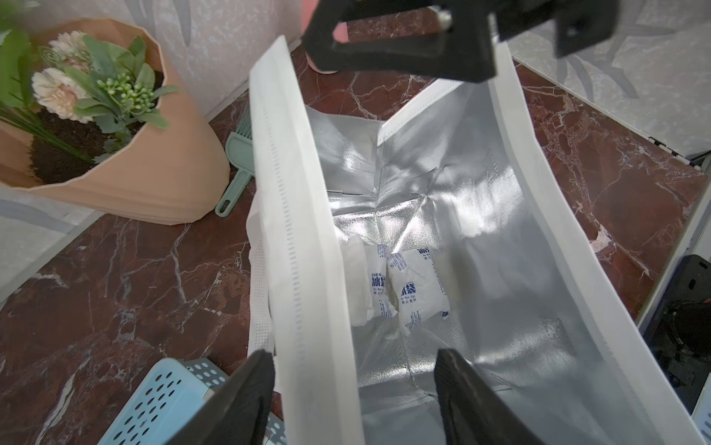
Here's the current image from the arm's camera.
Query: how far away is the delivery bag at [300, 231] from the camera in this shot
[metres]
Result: roughly 0.115 m
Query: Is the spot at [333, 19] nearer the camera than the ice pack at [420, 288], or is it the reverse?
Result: the spot at [333, 19]
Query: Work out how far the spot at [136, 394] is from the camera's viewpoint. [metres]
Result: roughly 0.261 m
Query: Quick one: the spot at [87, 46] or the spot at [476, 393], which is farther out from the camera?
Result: the spot at [87, 46]
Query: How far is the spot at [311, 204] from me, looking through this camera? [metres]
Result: roughly 0.114 m
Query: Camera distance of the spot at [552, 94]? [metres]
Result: roughly 0.460 m
